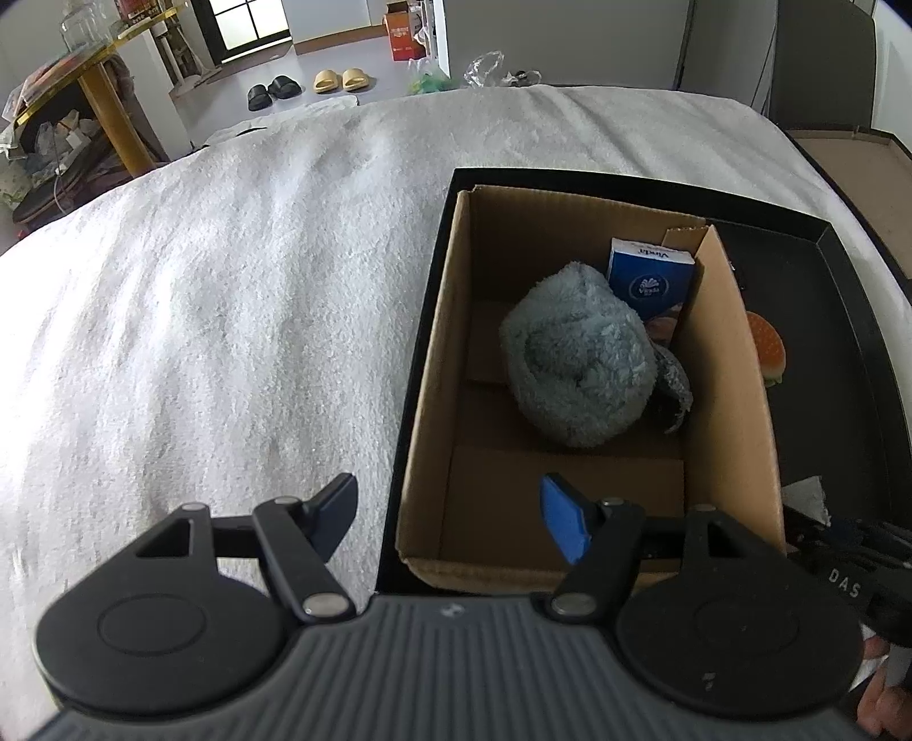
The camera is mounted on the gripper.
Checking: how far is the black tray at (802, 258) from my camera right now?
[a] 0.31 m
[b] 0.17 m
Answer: a
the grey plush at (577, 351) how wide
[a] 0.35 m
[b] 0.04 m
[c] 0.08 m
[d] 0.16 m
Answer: c
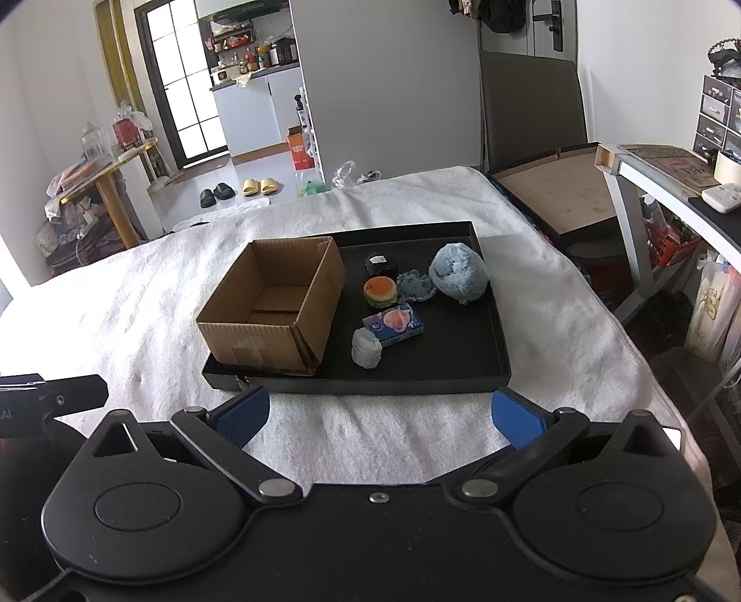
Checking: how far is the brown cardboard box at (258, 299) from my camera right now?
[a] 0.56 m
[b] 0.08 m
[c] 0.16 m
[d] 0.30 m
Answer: a
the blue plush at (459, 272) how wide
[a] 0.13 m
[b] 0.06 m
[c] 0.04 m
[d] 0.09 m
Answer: d
